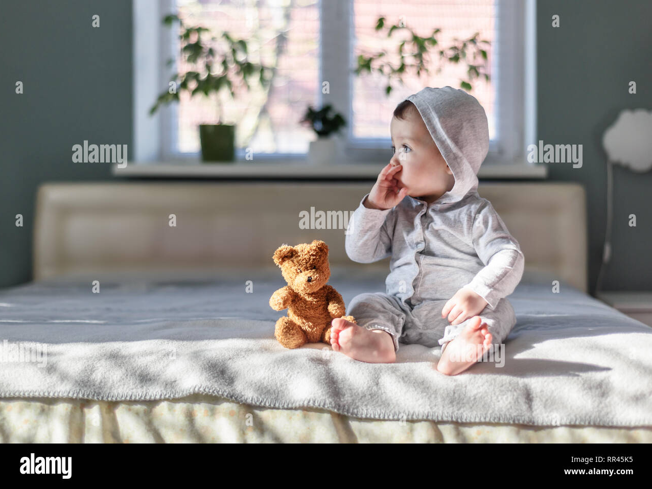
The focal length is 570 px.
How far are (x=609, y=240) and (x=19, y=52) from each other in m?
2.36

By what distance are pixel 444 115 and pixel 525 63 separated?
1392 mm

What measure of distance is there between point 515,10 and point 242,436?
6.93ft

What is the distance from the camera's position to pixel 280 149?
240 cm

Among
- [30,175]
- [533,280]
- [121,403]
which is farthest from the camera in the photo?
[30,175]

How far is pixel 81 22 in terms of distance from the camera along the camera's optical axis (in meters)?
2.19

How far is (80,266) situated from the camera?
2.03 metres

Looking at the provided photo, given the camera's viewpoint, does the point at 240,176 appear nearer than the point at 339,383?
No

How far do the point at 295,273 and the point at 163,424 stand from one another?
35cm

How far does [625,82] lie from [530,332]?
1450mm

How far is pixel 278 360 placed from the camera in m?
0.97

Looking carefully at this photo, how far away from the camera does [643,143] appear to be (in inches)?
82.1

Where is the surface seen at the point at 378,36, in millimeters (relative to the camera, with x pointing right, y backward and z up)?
(215, -2324, 847)

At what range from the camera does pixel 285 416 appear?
88cm

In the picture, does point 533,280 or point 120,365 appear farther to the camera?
point 533,280

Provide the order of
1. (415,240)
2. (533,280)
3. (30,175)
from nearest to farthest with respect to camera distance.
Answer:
(415,240) < (533,280) < (30,175)

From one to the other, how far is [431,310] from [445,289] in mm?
58

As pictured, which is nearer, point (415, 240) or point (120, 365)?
point (120, 365)

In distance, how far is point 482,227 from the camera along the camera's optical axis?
3.78 ft

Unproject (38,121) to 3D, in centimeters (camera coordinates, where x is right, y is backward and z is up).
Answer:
(-111, -221, 47)

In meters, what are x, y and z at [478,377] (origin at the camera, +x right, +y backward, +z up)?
(0.24, -0.91, -0.21)

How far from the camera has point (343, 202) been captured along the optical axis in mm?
2002

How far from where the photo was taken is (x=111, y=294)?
1.71 metres
